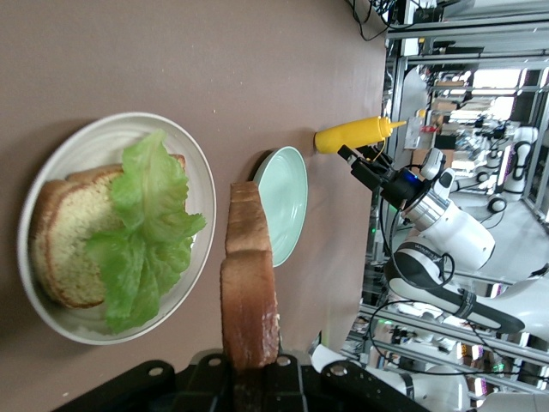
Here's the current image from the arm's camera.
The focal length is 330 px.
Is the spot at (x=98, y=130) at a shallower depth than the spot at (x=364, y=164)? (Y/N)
Y
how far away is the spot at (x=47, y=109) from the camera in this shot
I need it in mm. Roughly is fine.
about 233 mm
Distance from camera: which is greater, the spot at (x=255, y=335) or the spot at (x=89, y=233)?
the spot at (x=89, y=233)
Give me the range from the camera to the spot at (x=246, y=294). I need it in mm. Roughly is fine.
about 115 mm
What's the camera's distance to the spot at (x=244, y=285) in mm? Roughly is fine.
about 116 mm
